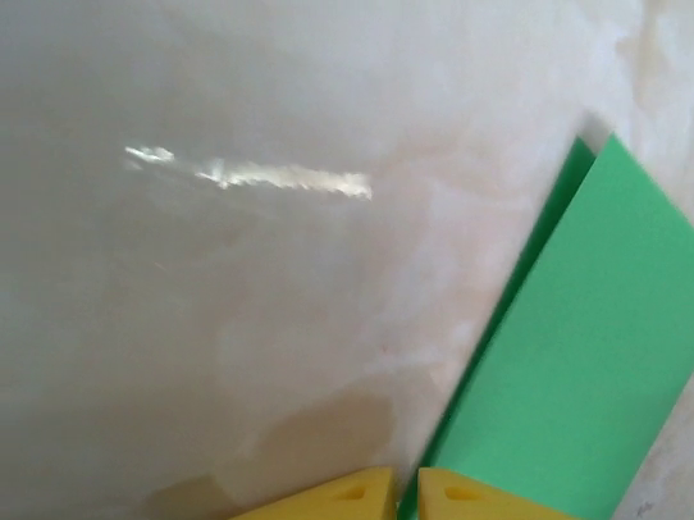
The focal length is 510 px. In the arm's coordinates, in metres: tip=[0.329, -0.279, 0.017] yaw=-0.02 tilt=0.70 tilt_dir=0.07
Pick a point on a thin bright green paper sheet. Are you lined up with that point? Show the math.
Thin bright green paper sheet: at (572, 386)
Where the gripper would land if lowered vertically: (400, 485)
Gap right in the picture: about 0.051 m
Gap up in the picture: about 0.004 m
Picture right, in the arm's axes = (cos(yaw), sin(yaw)) = (cos(-0.02), sin(-0.02)) = (1.000, -0.020)
Picture up, in the arm's axes = (-sin(yaw), cos(yaw)) = (0.020, 1.000)
Move = gap right * picture right + gap up * picture up = 0.051 * (1.000, -0.020) + 0.004 * (0.020, 1.000) = (0.051, 0.003) m
New position = tip + move = (0.329, -0.279) + (0.051, 0.003) = (0.380, -0.276) m
Distance to move = sqrt(0.051^2 + 0.003^2) = 0.051 m
Lined up (within 0.02 m)? 0.051 >= 0.02, so no
